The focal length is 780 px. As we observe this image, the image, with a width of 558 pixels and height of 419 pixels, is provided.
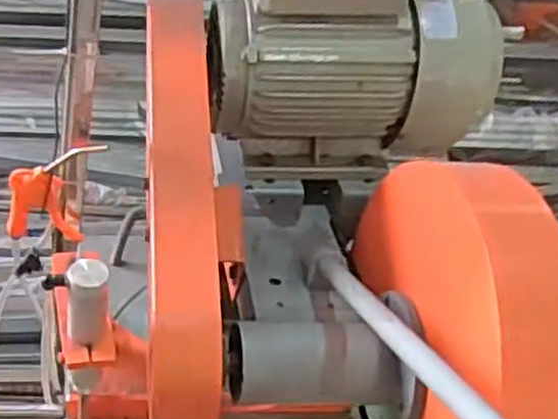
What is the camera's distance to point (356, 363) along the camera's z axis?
760mm

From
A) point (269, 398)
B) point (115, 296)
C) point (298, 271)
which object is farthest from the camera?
point (115, 296)

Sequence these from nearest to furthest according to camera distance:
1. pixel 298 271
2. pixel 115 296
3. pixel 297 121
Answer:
pixel 298 271 < pixel 297 121 < pixel 115 296

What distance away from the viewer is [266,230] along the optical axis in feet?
3.088

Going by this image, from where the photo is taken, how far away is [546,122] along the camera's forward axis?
2616 mm

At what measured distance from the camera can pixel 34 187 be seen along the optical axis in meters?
0.822

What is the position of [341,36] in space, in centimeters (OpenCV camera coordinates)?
(6.4, -18.9, 91.9)

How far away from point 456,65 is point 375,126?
107 mm

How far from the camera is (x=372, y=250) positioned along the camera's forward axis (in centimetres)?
92.2

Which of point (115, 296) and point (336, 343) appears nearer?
point (336, 343)

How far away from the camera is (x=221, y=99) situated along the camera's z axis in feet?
3.064

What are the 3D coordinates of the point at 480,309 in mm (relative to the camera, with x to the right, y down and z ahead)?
(160, 83, 668)

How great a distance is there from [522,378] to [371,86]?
17.16 inches

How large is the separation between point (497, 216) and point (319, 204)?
33.6cm

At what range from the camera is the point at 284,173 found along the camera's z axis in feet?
3.207

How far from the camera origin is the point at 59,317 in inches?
28.33

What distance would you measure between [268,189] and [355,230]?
0.117 m

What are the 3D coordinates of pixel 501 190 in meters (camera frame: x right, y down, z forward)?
(0.180, -0.013, 0.701)

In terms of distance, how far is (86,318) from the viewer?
0.698 metres

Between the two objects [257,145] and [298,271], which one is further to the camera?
[257,145]

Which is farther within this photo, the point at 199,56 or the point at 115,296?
the point at 115,296

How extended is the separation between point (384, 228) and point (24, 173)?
0.399 metres

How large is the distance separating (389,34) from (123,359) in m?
0.509
